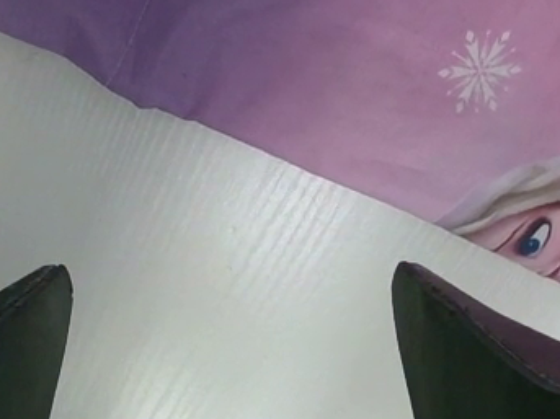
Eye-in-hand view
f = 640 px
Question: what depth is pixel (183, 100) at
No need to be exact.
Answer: Somewhere near 0.23m.

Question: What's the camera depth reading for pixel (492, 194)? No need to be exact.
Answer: Close to 0.28m.

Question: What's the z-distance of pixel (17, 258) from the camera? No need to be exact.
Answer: Close to 0.25m.

